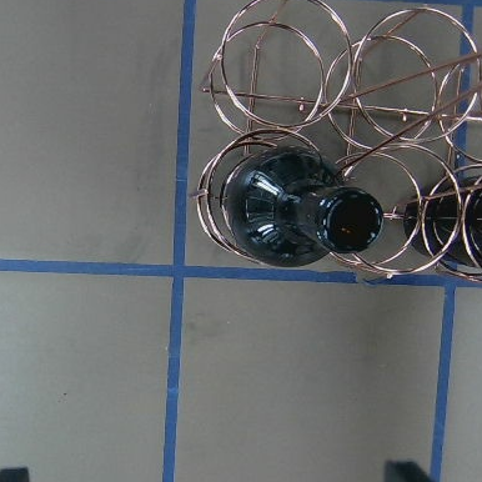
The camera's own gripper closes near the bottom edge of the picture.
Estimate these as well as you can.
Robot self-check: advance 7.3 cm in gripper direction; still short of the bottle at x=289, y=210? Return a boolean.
true

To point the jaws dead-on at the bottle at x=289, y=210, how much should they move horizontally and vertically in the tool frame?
5.6 cm right, then 6.9 cm up

